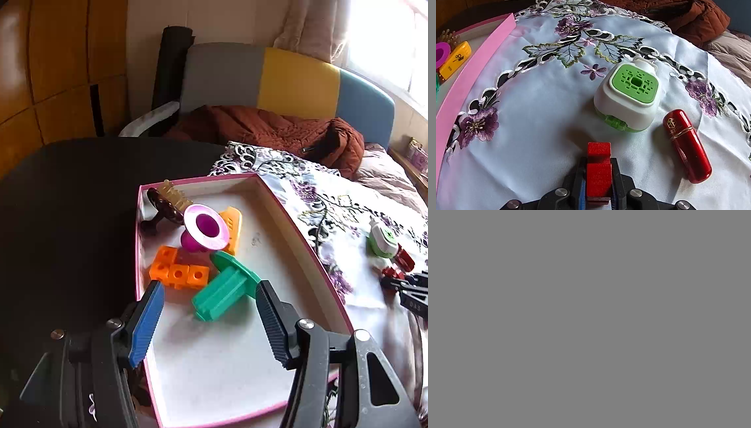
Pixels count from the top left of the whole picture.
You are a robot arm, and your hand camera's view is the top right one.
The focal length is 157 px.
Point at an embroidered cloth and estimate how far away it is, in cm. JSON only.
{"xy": [535, 109], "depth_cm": 14.3}
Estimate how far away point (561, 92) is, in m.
0.15
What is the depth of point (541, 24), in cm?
22.6
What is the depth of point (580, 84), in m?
0.16
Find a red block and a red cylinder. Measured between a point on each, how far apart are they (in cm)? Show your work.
Red block: pixel (598, 168), depth ≈ 10.2 cm
Red cylinder: pixel (687, 145), depth ≈ 12.3 cm
Gap in the image plane ≈ 8.1 cm
Depth gap = 12.3 - 10.2 = 2.1 cm
Total distance = sqrt(gap in the image plane^2 + depth gap^2) = sqrt(8.1^2 + 2.1^2) = 8.4 cm
